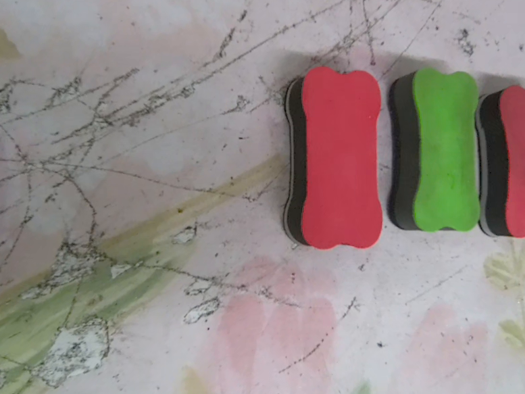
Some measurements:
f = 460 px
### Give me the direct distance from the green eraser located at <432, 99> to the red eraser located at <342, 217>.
I'd say 6.9 cm.

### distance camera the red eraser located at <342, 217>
Around 19.1 cm.

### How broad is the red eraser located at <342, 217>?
I'd put it at 3.6 cm.

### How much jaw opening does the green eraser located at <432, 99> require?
3.8 cm

